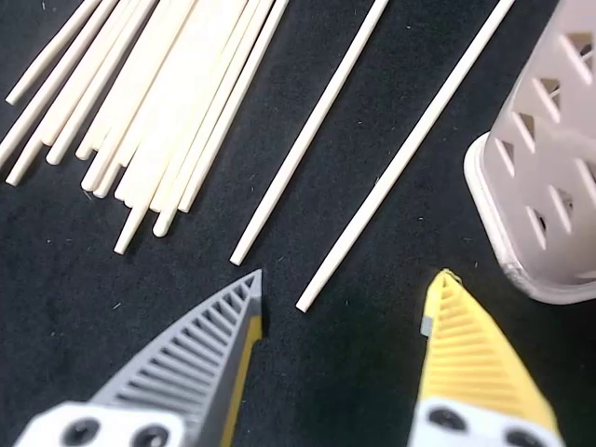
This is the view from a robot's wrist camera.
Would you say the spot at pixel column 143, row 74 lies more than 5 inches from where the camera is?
yep
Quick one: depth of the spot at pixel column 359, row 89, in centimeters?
19.1
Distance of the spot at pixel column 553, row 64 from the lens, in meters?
0.109
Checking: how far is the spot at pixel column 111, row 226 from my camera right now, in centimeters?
18.0
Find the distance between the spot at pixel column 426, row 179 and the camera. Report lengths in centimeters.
17.3
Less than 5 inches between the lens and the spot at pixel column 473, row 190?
nope
